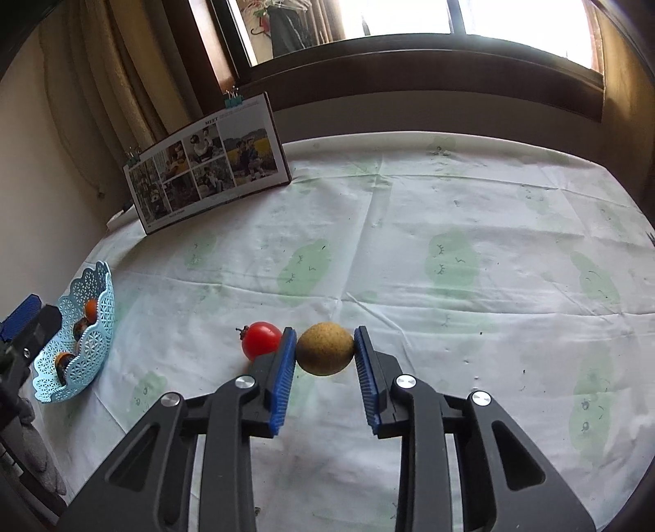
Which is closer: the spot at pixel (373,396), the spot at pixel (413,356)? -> The spot at pixel (373,396).
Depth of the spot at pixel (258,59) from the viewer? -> 25.1 in.
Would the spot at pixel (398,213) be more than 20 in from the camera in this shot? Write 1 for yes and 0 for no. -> 0
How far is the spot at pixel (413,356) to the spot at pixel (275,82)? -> 29.3 in.
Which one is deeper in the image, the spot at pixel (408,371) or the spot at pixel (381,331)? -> The spot at pixel (381,331).
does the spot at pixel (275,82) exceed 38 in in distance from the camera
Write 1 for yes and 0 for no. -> 0
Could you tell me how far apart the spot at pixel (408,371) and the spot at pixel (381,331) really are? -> 1.3 in.
